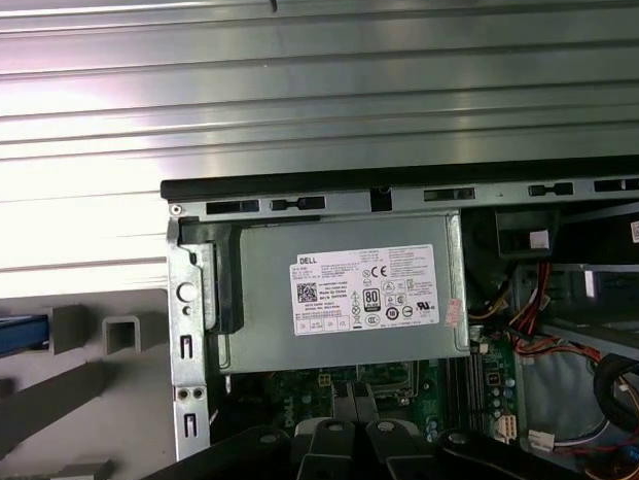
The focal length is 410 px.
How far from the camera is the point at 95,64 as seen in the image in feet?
1.25

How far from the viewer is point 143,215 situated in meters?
0.38

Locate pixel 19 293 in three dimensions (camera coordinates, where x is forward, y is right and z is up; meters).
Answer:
(0.369, -0.275, -0.048)

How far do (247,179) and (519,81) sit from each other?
31.8 centimetres

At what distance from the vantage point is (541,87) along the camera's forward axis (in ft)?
1.28

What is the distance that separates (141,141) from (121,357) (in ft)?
0.65

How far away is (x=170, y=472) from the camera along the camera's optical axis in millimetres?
85

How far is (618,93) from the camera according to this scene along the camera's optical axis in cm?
39.2

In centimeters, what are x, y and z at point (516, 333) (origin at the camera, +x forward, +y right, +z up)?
(32.0, 15.6, -7.4)

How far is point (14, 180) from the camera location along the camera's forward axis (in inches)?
14.76

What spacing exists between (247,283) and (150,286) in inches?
7.73

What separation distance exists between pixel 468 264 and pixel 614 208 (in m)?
0.13

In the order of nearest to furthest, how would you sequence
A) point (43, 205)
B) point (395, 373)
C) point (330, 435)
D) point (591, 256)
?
1. point (330, 435)
2. point (591, 256)
3. point (395, 373)
4. point (43, 205)

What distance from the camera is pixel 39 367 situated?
1.169ft

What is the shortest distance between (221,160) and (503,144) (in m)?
0.27

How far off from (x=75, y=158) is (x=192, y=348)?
275 millimetres

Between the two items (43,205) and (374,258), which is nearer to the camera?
(374,258)

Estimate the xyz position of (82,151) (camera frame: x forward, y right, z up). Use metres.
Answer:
(0.378, -0.220, 0.082)

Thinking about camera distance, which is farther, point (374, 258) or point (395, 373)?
point (395, 373)

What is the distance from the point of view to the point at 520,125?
0.39 meters

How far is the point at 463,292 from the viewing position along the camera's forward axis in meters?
0.22

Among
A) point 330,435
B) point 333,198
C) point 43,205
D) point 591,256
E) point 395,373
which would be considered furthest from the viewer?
point 43,205

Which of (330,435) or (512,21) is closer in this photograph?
(330,435)
